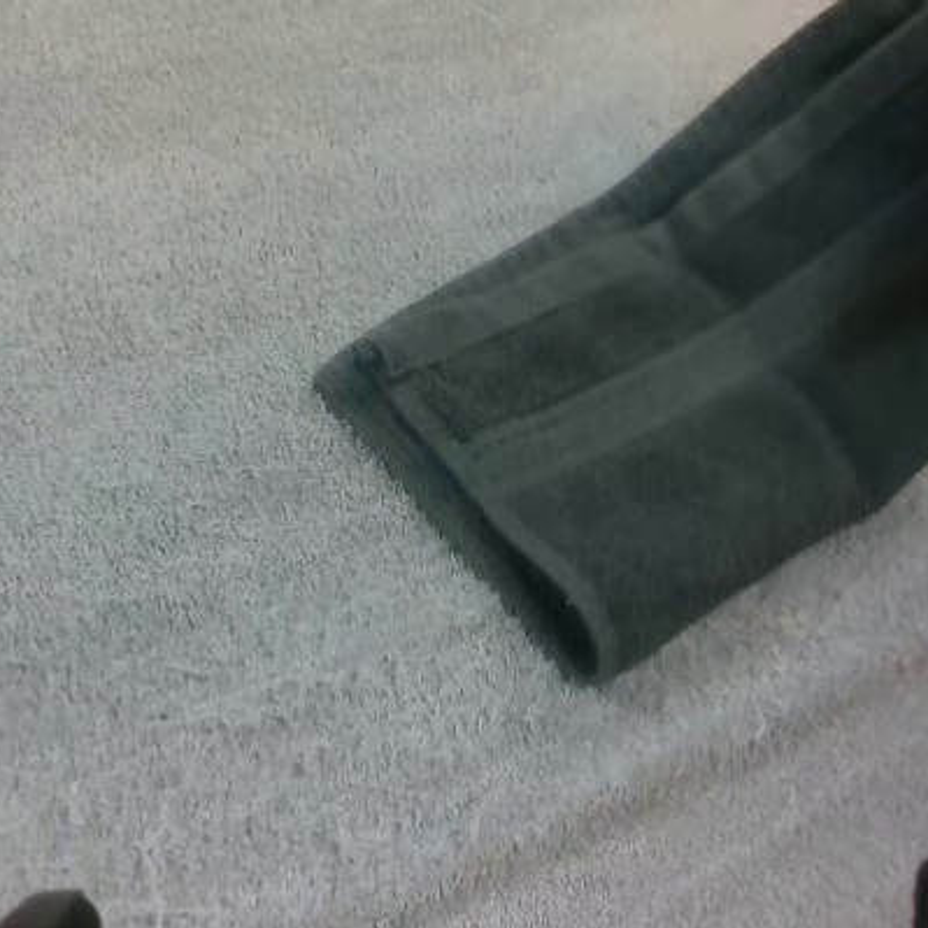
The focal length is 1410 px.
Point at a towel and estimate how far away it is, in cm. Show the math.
Position in the image: (691, 382)
Opposite edges: (647, 166), (883, 503)
Apparent span = √((883 − 647)² + (503 − 166)²) = 411 px
True span ≈ 14.6 cm
Depth = focal length × true span ÷ apparent span = 1410 × 14.6 ÷ 411 = 50.1 cm
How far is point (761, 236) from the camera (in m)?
0.48
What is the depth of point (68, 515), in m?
0.40
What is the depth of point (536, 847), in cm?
39.4
